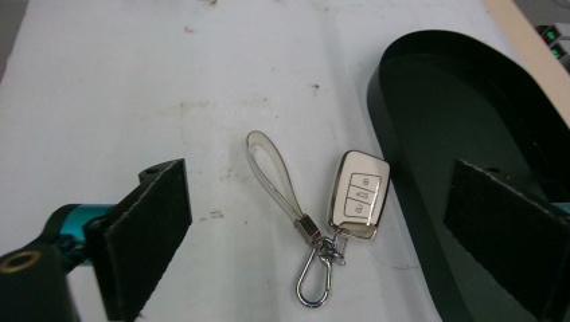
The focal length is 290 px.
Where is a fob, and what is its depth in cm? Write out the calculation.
Location: (363, 176)
Endpoints: (333, 188), (383, 200)
Size in pixels = sqrt((383 - 333)^2 + (200 - 188)^2) = 51 px
Physical size ≈ 3.7 cm
Depth = focal length * physical size / size in pixels = 290 * 3.7 / 51 = 21.0 cm
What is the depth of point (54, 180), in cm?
20.0
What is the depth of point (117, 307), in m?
0.062
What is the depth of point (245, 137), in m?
0.234
